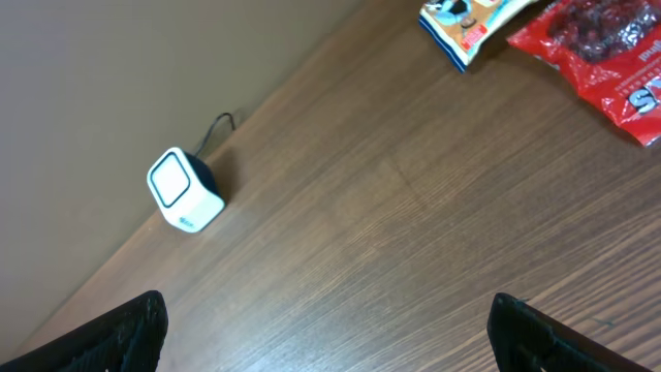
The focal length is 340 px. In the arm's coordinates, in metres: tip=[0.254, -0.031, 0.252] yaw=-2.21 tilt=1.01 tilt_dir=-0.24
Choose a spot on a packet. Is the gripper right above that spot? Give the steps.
Packet: at (595, 37)
Spot straight below the gripper: (485, 337)
Offset right in the picture ≈ 0.150 m
Offset up in the picture ≈ 0.252 m
Picture right, in the arm's axes = (cos(yaw), sin(yaw)) = (cos(-2.21), sin(-2.21)) = (-0.597, -0.803)
Picture up, in the arm's axes = (-sin(yaw), cos(yaw)) = (0.803, -0.597)
Move = offset right × picture right + offset up × picture up = 0.150 × (-0.597, -0.803) + 0.252 × (0.803, -0.597) = (0.113, -0.271) m
Goal = tip + move = (0.254, -0.031) + (0.113, -0.271) = (0.367, -0.302) m
Distance to move = √(0.113² + (-0.271)²) = 0.294 m
Lined up (within 0.02 m)? 0.294 ≥ 0.02, so no
